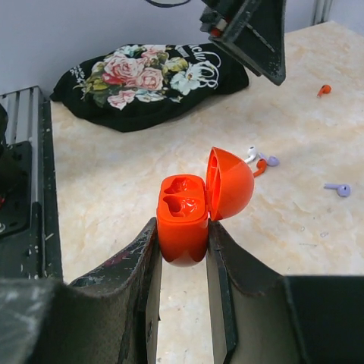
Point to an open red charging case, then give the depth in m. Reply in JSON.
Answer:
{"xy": [183, 216], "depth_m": 0.118}

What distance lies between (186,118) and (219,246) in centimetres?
45.0

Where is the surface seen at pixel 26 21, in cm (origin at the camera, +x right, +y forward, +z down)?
(-30.7, 59.8, -31.7)

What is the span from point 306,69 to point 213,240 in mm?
594

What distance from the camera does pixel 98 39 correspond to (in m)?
0.658

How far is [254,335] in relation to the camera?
5.3 cm

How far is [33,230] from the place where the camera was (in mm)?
413

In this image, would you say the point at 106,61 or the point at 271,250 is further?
the point at 106,61

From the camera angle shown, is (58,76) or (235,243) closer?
(235,243)

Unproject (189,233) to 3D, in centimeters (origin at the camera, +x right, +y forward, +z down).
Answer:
(0.3, 11.2, 1.9)

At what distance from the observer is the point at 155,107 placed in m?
0.515

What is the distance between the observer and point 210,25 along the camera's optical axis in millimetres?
288

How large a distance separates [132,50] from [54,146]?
25.3 cm

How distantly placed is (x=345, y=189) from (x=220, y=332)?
35.8 centimetres

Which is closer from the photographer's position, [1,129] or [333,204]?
[333,204]

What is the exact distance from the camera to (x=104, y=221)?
0.410 meters

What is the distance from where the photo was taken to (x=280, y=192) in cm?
39.8

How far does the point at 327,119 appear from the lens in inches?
18.99
